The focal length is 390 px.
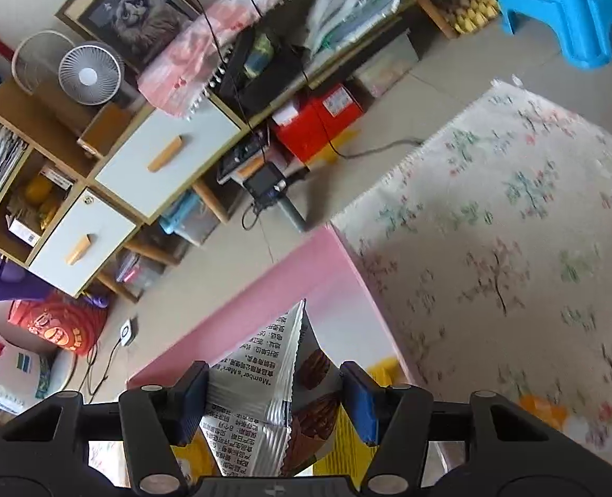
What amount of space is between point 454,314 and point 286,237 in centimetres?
73.1

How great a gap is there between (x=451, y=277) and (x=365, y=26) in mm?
811

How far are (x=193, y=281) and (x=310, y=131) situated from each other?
0.536 metres

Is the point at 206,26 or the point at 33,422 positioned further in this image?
the point at 206,26

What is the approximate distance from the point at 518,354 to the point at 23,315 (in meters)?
1.487

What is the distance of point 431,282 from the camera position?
0.851 feet

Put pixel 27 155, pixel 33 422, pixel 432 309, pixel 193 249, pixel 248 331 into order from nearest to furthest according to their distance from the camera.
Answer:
pixel 33 422
pixel 432 309
pixel 248 331
pixel 27 155
pixel 193 249

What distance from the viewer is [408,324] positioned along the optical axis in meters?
0.252

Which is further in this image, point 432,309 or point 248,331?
point 248,331

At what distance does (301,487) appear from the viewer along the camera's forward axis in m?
0.054

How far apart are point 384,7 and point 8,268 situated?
1.346 meters

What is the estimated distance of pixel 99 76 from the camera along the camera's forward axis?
0.855m

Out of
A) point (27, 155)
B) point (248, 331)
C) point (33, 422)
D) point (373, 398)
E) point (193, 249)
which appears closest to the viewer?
point (33, 422)

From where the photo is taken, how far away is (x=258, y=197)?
2.884 ft

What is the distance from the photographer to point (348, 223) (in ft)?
1.124

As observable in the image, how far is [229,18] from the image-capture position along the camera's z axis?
2.610 feet

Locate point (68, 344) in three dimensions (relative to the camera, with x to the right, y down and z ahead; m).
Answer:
(-0.898, 0.352, 1.248)

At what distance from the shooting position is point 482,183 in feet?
0.909

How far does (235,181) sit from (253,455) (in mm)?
1072

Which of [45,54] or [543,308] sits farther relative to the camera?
[45,54]

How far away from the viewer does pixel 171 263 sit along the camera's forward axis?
3.876 feet

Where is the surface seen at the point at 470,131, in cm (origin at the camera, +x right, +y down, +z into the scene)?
(14.6, -10.4, 31.3)

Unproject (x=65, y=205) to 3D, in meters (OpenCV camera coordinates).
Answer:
(-0.664, -0.131, 0.933)
